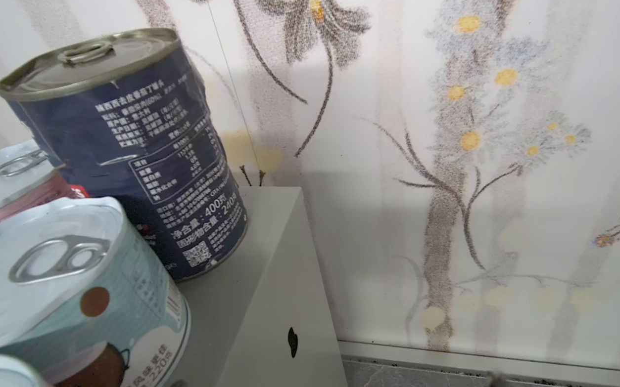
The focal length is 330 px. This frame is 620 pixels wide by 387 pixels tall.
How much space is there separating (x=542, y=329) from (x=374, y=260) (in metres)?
0.25

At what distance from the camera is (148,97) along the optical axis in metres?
0.15

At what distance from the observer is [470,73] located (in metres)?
0.29

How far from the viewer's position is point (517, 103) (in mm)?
288

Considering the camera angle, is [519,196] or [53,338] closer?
[53,338]

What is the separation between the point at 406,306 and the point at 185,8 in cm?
42.6

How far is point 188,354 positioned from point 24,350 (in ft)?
0.21

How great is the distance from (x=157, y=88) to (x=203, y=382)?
12.0 centimetres

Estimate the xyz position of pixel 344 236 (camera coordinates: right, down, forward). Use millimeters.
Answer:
(47, 53, 428)

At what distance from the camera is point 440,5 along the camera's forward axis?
26.4 cm

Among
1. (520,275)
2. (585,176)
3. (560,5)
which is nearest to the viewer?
(560,5)

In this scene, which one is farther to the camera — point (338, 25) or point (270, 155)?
point (270, 155)

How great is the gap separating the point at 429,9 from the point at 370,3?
0.155 ft

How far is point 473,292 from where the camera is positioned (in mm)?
425

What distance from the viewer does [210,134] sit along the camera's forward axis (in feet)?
0.59

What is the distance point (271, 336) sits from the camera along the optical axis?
0.646ft

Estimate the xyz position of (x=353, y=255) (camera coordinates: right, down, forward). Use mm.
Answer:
(61, 79, 443)

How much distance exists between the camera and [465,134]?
31.7 cm

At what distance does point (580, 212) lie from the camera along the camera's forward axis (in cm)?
32.9

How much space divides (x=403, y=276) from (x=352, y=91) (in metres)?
0.24

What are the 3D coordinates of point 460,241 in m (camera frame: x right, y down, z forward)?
(0.183, 0.055, 0.387)

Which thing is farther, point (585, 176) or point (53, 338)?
point (585, 176)

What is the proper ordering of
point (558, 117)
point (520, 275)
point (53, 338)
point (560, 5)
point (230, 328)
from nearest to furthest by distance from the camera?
point (53, 338) → point (230, 328) → point (560, 5) → point (558, 117) → point (520, 275)
